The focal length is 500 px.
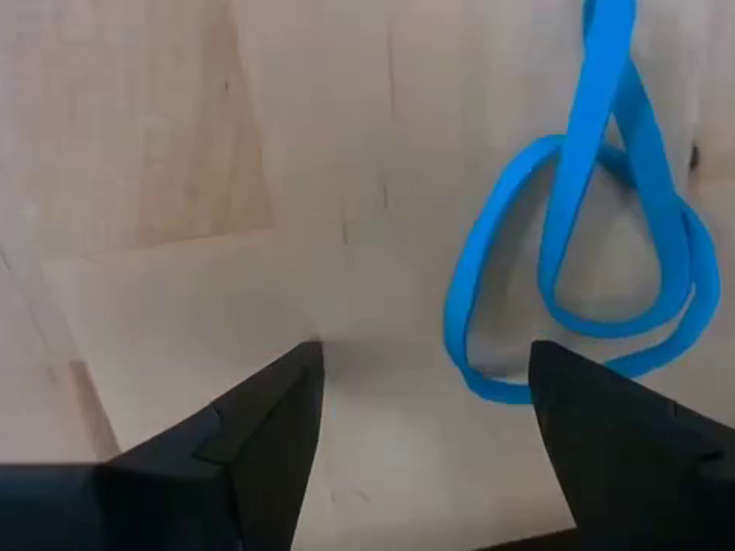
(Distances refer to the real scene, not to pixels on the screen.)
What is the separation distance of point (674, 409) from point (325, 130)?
0.076m

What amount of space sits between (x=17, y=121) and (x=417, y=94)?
0.233ft

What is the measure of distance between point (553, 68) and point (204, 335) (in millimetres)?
91

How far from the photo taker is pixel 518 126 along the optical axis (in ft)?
0.328

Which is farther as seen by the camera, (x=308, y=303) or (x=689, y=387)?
(x=689, y=387)

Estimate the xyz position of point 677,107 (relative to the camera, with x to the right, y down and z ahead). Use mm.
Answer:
(66, -36, 103)

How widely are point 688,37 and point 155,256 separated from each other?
116 millimetres

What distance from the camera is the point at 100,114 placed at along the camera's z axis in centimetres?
8.9

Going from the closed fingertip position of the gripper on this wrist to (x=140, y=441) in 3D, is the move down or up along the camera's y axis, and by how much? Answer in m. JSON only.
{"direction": "down", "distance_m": 0.019}

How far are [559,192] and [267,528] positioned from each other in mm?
77

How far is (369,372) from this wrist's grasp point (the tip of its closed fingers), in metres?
0.017

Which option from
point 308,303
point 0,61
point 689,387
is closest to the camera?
point 0,61

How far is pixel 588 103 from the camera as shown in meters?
0.087

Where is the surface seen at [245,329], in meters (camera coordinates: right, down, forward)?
(-0.027, 0.012, 0.110)

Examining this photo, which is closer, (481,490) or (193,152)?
(193,152)

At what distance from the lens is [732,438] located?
6.2 cm

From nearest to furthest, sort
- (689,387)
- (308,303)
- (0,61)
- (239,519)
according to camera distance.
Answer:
(239,519) → (0,61) → (308,303) → (689,387)

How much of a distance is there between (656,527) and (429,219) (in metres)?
0.067

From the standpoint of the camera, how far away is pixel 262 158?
0.315 feet

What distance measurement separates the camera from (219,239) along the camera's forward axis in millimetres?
101

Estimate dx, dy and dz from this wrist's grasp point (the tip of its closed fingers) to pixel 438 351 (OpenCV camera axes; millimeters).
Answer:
(3, -2, 10)

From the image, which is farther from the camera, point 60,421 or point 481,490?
point 481,490

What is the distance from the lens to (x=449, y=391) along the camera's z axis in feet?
0.407

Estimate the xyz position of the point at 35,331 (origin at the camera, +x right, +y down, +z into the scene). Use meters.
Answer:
(-0.068, 0.011, 0.103)

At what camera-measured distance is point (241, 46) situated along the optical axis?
0.088 m

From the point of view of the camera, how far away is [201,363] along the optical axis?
112mm

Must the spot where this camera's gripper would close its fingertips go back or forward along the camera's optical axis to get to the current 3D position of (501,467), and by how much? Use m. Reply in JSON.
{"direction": "forward", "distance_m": 0.028}
